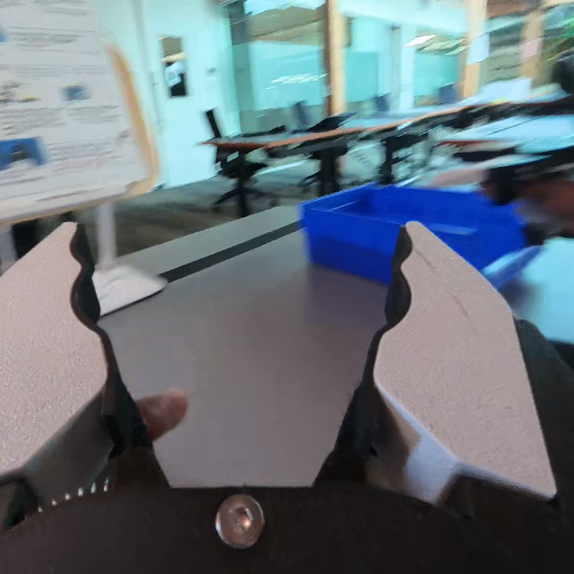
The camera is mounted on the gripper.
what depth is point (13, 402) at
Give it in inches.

2.6 in

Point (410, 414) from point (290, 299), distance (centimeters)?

49.1 cm

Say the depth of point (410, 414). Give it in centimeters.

7.1 cm

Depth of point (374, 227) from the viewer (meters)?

0.555 m

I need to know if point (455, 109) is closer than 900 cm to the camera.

yep

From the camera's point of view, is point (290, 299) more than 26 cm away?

yep

